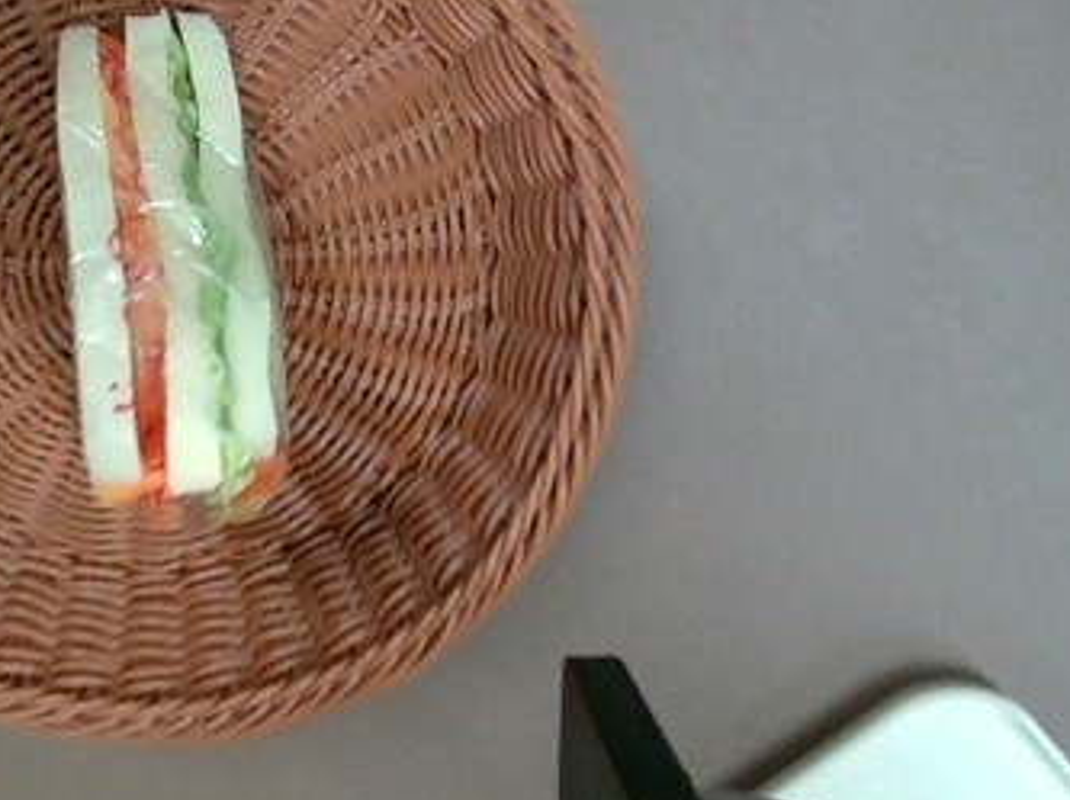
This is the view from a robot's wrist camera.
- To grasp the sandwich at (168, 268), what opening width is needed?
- Approx. 5.0 cm
